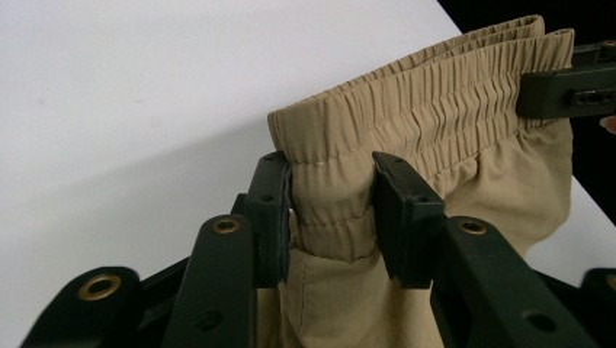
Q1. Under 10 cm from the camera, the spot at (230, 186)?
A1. no

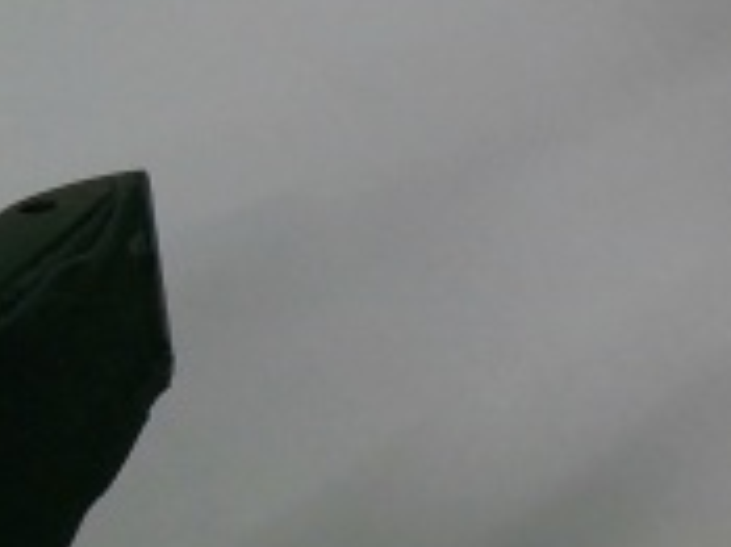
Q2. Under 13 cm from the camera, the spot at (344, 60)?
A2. no

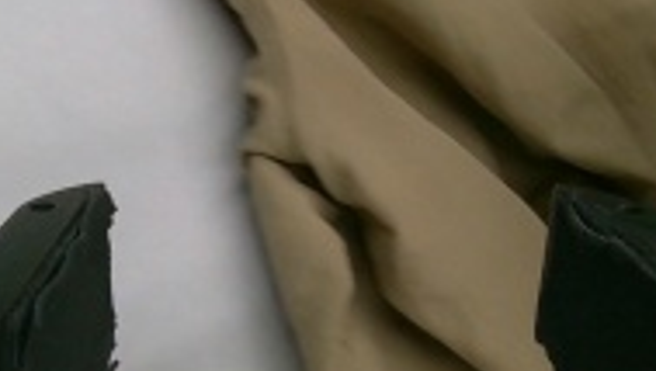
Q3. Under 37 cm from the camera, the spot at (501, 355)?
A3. yes

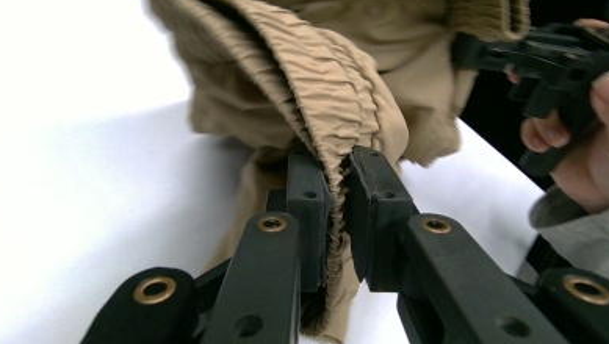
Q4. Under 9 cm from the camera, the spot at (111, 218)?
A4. no

